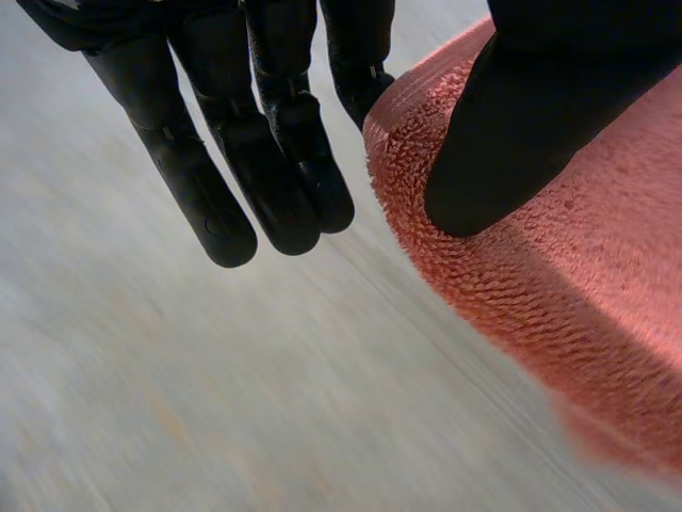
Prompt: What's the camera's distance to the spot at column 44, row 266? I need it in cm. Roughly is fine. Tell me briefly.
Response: Somewhere near 64cm.

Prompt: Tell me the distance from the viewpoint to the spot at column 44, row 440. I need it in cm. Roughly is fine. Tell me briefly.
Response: Roughly 55cm from the viewpoint.

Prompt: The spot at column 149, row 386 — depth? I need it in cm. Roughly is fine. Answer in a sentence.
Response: I'd say 58cm.

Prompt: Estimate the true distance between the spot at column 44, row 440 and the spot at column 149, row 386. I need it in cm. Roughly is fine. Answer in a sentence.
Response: I'd say 14cm.

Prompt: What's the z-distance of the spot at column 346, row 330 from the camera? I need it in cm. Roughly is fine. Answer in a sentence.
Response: I'd estimate 61cm.

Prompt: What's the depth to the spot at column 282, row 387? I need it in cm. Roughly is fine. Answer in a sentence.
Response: It's 58cm away.

